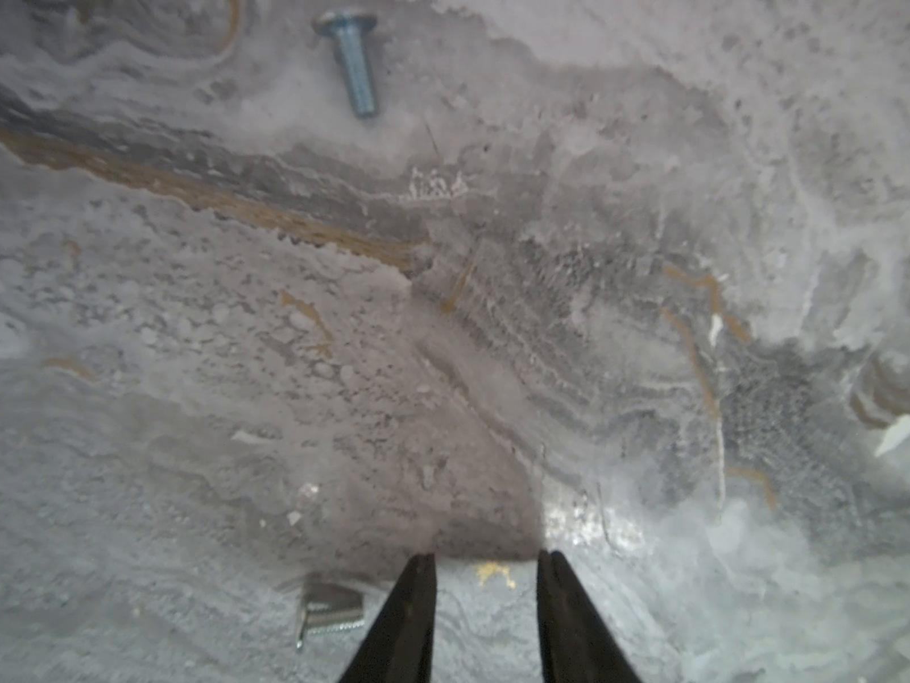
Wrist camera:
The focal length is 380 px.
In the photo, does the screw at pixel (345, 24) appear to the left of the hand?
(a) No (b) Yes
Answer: b
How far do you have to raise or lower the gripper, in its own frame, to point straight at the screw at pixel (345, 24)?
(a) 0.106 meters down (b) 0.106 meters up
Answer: b
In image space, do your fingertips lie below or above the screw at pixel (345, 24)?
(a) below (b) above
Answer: a
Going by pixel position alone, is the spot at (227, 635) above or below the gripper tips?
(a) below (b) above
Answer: a
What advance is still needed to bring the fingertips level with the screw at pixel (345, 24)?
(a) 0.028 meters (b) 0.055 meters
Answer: a
